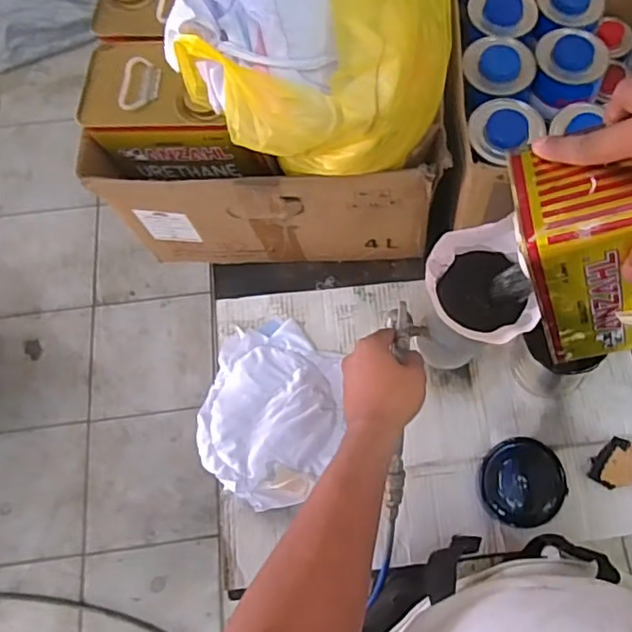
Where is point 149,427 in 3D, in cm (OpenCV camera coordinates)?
(-37.9, 26.5, 147.7)

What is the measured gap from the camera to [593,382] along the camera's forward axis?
2.318 feet

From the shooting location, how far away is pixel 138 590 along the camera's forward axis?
4.433ft

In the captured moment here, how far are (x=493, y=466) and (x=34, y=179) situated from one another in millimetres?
1539

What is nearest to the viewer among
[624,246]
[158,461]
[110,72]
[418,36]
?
[624,246]

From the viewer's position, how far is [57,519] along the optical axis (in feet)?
4.63

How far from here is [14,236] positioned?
5.602ft

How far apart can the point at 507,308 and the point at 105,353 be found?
4.025 feet

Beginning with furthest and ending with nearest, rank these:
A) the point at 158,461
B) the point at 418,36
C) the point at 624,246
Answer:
1. the point at 158,461
2. the point at 418,36
3. the point at 624,246

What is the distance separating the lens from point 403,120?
55.4cm

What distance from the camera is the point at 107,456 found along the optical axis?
1458 millimetres

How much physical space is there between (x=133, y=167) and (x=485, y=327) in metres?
0.42

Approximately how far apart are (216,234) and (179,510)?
32.23 inches

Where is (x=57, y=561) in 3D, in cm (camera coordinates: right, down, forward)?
(-55.0, 53.7, 138.9)

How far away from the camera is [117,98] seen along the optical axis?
0.64m

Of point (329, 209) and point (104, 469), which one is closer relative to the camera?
point (329, 209)

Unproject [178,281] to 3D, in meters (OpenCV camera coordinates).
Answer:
(-0.333, -0.086, 1.580)

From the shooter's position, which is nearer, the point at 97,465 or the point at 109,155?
the point at 109,155

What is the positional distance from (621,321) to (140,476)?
1.26 m

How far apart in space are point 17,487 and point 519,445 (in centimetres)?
121.1

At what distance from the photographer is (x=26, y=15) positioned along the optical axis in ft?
5.91

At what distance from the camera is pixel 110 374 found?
5.038ft
